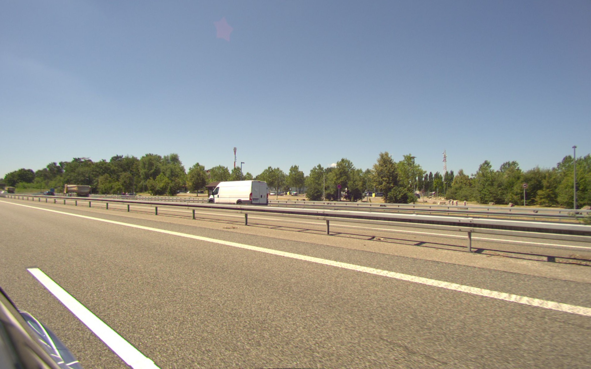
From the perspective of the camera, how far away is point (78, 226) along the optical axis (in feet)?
40.3

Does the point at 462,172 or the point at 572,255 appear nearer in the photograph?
the point at 572,255

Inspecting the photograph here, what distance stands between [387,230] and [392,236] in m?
1.91

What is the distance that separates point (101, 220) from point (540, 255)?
16443 millimetres

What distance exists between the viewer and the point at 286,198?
24544mm

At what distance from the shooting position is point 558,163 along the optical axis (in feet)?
253

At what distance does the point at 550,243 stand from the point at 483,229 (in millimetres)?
3694

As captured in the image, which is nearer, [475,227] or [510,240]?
[475,227]

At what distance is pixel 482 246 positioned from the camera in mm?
7719

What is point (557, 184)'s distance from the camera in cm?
3759

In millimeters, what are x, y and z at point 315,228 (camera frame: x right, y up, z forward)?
(922, -1647, 11599)

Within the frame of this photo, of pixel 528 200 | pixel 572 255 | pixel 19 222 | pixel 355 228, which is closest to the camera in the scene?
pixel 572 255

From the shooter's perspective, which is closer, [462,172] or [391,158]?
[391,158]

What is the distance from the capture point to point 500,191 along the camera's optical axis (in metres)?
42.4

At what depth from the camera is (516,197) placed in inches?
1564

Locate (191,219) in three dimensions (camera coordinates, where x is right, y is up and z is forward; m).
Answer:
(-4.88, -1.73, 15.12)

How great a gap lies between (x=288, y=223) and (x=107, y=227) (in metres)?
7.34

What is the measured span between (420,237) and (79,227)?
12.5 metres

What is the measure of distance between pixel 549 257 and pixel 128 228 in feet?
40.7

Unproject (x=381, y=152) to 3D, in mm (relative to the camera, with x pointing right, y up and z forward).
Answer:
(13715, 4507, 46578)

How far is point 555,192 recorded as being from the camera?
120 ft

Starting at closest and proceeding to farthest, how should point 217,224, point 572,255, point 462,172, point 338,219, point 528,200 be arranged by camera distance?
point 572,255 < point 338,219 < point 217,224 < point 528,200 < point 462,172

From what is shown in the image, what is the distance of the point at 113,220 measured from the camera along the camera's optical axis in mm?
14816
